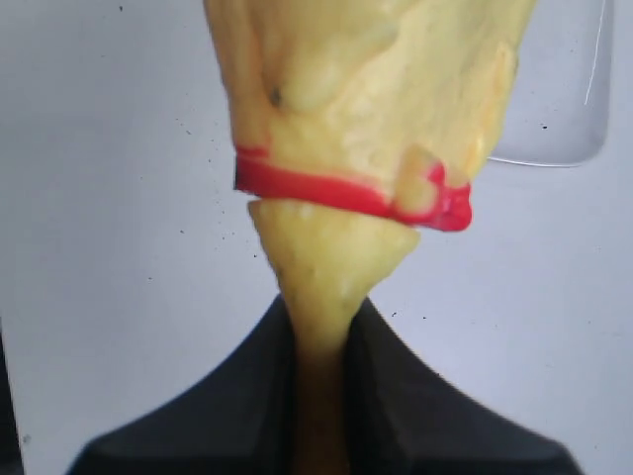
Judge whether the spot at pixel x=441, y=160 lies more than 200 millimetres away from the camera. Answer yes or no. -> No
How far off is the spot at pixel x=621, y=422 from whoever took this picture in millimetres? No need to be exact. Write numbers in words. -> Three hundred forty-seven millimetres
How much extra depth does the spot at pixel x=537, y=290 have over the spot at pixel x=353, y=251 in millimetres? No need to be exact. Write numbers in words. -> Two hundred fifty-nine millimetres
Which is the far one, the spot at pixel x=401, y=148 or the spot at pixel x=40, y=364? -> The spot at pixel x=40, y=364
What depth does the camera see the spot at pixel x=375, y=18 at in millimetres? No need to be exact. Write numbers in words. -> Eighty-nine millimetres
